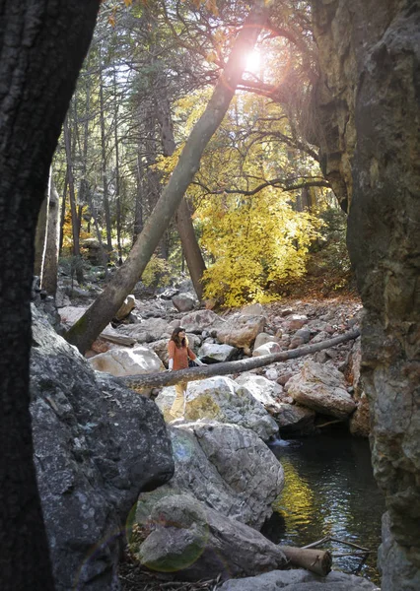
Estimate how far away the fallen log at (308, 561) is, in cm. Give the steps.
Opposite edges: (279, 548), (331, 554)
True size ≈ 36.0 cm
Size in pixels = √((331 − 279)² + (554 − 548)²) = 52 px
Focal length ≈ 590 px
Depth = focal length × true size / size in pixels = 590 × 36.0 / 52 = 408.5 cm
